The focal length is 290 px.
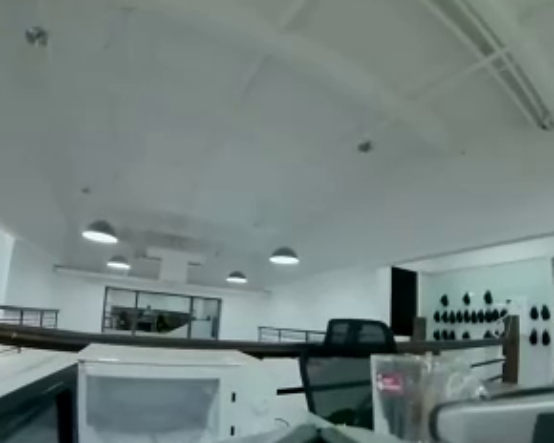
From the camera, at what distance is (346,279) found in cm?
566.1

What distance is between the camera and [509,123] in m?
2.825

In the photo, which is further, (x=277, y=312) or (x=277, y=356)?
(x=277, y=312)

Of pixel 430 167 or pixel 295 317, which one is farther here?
pixel 295 317

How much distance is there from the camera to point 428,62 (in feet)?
8.040

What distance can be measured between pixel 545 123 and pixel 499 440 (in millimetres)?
3937

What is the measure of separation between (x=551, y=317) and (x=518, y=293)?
70.6 centimetres

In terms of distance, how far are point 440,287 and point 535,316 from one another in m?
1.953

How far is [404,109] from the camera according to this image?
3050mm

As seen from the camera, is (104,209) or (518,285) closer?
(518,285)

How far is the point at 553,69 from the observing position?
6.240ft

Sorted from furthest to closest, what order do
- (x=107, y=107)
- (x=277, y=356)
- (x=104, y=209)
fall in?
1. (x=104, y=209)
2. (x=107, y=107)
3. (x=277, y=356)

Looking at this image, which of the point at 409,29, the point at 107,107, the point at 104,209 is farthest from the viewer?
the point at 104,209

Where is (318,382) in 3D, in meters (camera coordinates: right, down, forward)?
(0.155, 0.652, 1.035)

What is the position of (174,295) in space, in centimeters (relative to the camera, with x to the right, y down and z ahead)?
(-253.8, 172.5, 682.9)

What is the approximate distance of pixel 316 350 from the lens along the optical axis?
3.629ft

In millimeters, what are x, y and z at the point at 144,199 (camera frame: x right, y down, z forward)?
(-2567, -478, 5557)

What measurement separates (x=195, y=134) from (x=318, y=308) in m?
4.128

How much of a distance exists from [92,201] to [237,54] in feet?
13.926

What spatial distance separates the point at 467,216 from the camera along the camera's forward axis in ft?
10.933

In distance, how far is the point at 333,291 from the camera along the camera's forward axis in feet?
19.120

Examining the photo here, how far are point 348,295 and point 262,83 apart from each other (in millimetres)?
4135

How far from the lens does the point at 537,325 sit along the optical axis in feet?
10.855
